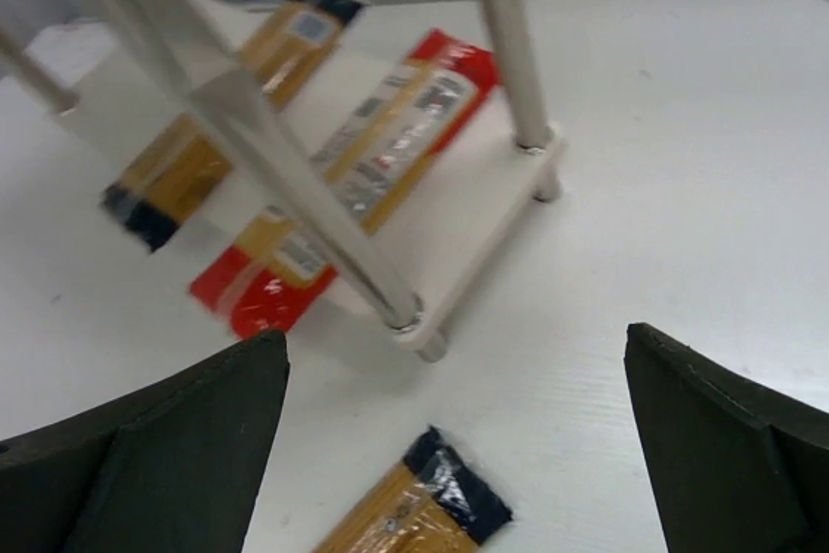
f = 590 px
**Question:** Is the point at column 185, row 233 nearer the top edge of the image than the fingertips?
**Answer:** yes

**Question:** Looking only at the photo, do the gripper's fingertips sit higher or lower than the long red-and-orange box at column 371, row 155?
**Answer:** lower

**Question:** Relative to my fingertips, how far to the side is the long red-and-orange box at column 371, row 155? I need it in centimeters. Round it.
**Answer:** left 7 cm

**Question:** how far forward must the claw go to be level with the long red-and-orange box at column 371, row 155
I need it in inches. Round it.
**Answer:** approximately 10 in

